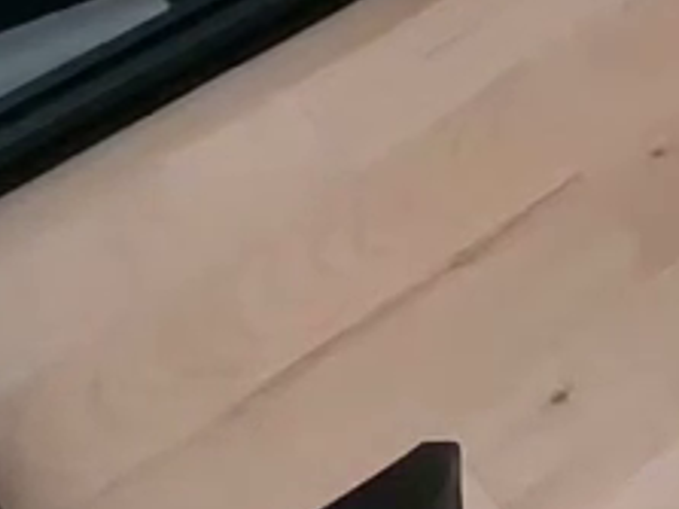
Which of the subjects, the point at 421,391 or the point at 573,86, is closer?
the point at 421,391

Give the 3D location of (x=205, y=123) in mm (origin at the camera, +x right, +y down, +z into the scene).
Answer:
(-45, -46, 383)

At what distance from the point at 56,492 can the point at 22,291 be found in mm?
73

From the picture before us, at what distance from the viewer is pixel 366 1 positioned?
39.9 centimetres

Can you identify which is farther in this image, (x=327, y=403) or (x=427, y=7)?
(x=427, y=7)

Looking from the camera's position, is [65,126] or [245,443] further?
[65,126]

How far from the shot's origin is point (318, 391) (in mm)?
320

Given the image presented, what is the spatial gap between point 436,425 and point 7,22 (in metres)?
1.312

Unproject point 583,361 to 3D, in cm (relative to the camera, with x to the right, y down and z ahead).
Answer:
(7.7, 3.4, 30.6)

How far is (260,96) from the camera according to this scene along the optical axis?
0.385m

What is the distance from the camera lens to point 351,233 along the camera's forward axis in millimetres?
347

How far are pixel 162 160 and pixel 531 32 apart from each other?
5.58 inches

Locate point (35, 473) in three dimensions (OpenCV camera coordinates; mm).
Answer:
(-89, 67, 327)

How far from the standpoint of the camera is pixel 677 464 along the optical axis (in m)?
0.282

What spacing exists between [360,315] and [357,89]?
9.3 centimetres

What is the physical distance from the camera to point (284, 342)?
0.331m

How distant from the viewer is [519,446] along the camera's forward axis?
0.296 meters

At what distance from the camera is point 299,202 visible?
35.7cm

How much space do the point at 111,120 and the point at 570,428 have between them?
0.659 ft

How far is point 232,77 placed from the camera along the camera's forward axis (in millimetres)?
392

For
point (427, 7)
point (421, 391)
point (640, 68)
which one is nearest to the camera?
point (421, 391)

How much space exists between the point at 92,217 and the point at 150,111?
4.7 cm

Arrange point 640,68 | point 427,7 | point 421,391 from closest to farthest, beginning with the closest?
point 421,391, point 640,68, point 427,7
